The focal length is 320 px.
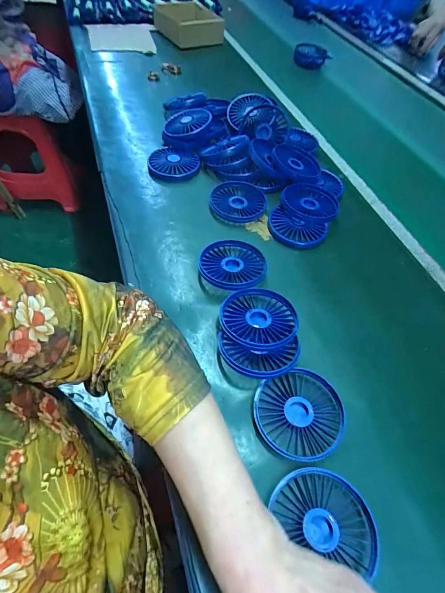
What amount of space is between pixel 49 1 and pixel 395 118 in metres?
1.318

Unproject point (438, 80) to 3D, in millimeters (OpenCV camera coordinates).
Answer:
(657, -657, 969)

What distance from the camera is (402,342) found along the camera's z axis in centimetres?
39.4

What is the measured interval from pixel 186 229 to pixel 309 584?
1.323 ft

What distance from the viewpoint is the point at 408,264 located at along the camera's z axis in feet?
1.521

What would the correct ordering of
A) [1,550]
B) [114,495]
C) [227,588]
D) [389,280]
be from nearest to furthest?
[1,550], [227,588], [114,495], [389,280]

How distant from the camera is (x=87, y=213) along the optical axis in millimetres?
1433

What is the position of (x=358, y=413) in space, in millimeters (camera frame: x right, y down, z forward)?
(147, 126, 344)

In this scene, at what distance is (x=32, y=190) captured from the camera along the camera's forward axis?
127.5 cm

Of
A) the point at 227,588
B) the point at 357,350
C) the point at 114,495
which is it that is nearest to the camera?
the point at 227,588

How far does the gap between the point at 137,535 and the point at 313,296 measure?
1.070 ft

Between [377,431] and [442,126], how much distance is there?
1.174 meters

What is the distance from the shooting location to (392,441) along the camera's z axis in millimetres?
331

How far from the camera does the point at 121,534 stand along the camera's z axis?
28.5 centimetres

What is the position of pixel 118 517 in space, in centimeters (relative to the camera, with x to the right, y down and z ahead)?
(-9.5, 20.2, 29.2)

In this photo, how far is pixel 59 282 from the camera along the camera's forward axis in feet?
0.767

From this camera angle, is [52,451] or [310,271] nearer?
[52,451]

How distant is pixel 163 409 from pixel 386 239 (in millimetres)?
426

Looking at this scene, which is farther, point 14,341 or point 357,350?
point 357,350

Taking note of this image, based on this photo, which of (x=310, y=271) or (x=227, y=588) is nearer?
(x=227, y=588)

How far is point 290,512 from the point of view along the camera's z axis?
0.896ft

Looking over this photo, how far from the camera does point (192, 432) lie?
23.6cm

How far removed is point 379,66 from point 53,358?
1.279 m
